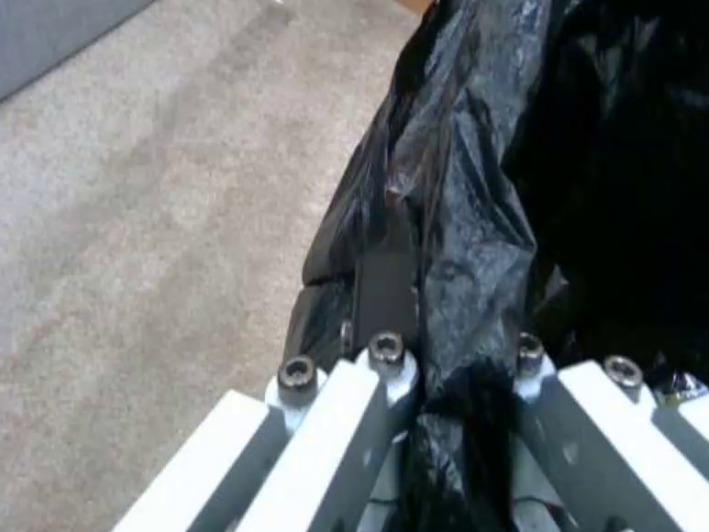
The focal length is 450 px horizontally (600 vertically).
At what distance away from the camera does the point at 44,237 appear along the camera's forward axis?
1.511 ft

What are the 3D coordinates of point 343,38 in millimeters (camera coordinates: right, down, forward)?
(-19, -310, 807)

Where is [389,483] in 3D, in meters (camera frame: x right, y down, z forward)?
(0.008, 0.036, 0.099)

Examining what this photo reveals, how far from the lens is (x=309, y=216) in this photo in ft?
1.845

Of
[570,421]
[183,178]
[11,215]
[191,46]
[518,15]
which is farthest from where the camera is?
[191,46]

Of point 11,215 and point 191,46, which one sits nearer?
point 11,215

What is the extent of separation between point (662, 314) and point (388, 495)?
0.182 metres

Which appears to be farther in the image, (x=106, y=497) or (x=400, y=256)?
(x=106, y=497)

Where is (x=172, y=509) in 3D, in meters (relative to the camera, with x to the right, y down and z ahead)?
(-0.027, 0.027, 0.069)

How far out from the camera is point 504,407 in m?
0.095

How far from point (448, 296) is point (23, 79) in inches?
24.86

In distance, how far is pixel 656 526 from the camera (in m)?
0.061

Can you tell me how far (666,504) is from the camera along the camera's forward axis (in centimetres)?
6.0

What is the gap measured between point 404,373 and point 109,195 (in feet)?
1.636

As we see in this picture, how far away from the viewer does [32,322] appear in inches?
16.36

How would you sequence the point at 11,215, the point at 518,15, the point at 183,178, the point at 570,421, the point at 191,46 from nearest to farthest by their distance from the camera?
the point at 570,421 → the point at 518,15 → the point at 11,215 → the point at 183,178 → the point at 191,46

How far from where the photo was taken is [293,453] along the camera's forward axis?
7.5 cm

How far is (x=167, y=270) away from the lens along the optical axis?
476 mm

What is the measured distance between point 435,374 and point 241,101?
1.998ft

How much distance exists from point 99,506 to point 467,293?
1.186ft

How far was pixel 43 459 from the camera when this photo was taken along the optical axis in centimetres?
36.4

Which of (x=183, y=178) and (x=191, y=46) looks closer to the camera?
(x=183, y=178)

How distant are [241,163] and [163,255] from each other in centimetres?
14.4
